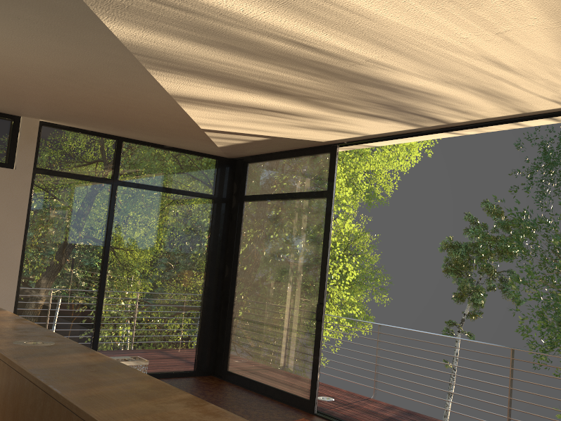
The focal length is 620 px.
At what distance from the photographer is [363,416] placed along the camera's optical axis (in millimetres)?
5653

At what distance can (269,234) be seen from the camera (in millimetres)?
6599

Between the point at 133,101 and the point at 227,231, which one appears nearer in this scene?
the point at 133,101

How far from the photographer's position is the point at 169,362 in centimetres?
691

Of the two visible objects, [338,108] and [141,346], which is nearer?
[338,108]

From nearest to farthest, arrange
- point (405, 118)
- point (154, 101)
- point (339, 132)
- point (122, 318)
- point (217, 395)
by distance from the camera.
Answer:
point (154, 101), point (405, 118), point (339, 132), point (217, 395), point (122, 318)

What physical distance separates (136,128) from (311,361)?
259 centimetres

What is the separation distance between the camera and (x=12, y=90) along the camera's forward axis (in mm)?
4035

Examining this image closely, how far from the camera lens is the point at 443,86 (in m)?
3.00

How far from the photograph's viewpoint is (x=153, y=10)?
5.79 ft

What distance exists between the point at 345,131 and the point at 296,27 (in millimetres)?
2936

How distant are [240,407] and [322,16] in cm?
462

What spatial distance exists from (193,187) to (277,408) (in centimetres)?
263

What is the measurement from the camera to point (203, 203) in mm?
7158

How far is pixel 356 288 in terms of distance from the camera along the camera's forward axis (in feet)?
56.1

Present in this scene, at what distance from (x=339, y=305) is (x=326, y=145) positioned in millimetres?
13500

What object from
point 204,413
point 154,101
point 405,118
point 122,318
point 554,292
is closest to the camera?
point 204,413

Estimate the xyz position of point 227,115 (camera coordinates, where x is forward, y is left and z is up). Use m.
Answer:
(3.83, 0.32, 0.58)

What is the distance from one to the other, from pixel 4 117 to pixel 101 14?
184 inches

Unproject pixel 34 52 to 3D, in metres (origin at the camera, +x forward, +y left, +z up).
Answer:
(2.57, 0.97, 0.63)

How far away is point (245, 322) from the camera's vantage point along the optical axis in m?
6.77

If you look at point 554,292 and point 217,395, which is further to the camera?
point 554,292

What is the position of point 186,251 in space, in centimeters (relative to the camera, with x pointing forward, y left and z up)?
(704, 103, -45)
